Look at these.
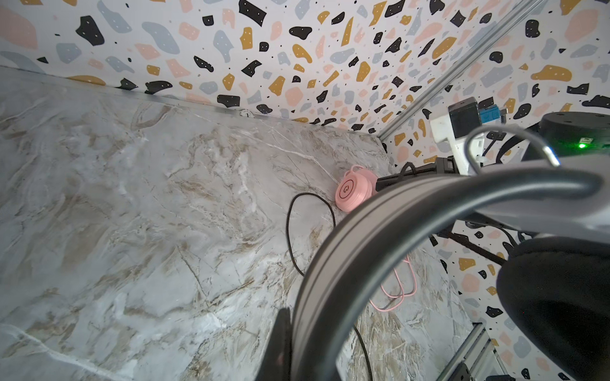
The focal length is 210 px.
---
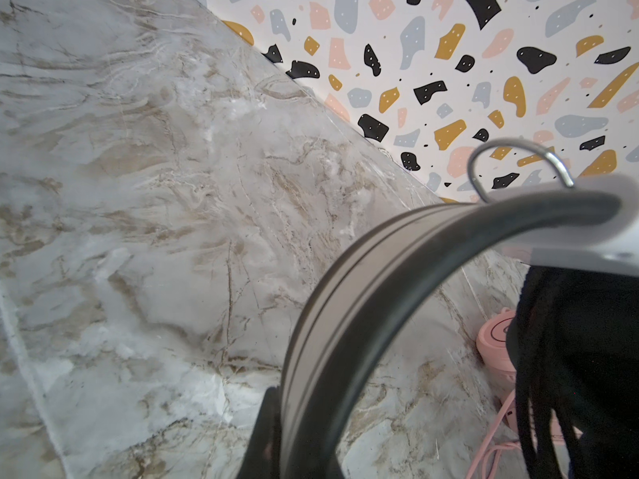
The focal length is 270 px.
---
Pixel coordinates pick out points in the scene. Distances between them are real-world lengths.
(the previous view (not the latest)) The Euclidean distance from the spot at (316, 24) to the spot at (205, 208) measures 423 mm.
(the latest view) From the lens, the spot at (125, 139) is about 232 mm away.
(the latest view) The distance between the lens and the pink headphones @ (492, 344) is 386 mm.
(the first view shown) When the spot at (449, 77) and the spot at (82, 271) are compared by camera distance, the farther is the spot at (449, 77).
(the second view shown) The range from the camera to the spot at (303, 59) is 435 mm.
